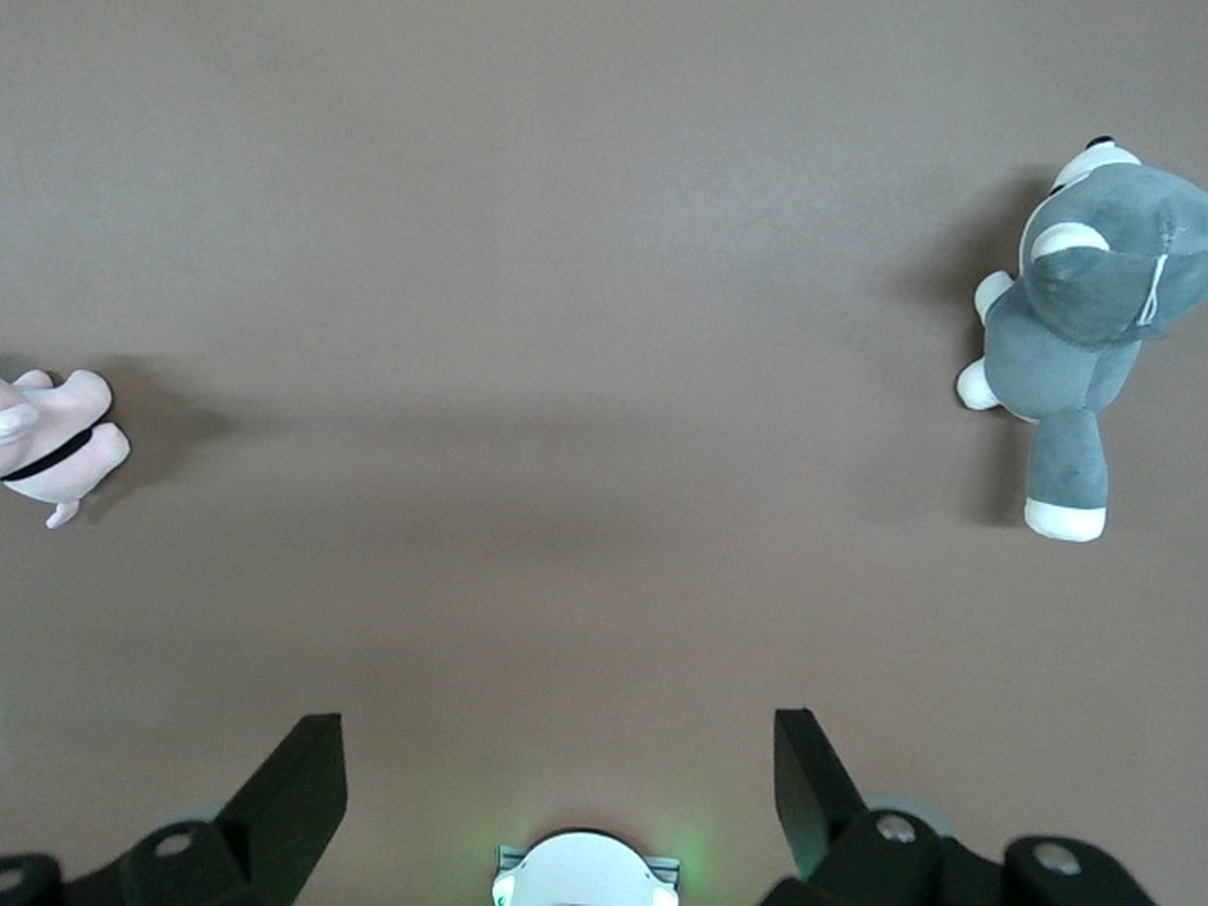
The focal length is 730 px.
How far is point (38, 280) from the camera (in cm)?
64.7
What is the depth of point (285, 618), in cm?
70.2
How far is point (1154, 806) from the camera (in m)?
0.679
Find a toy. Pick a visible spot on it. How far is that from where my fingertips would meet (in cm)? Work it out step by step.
Where the fingertips would meet: pixel (560, 721), depth: about 16.4 cm
Toy: pixel (1114, 250), depth: about 44.5 cm
Ahead = object depth - fingertip depth = 44.5 - 16.4 = 28.1 cm
Right of the fingertips: about 32.2 cm
Down from the fingertips: about -18.7 cm
Distance = sqrt(ahead^2 + right^2 + down^2) = sqrt(28.1^2 + 32.2^2 + (-18.7)^2) = 46.6 cm
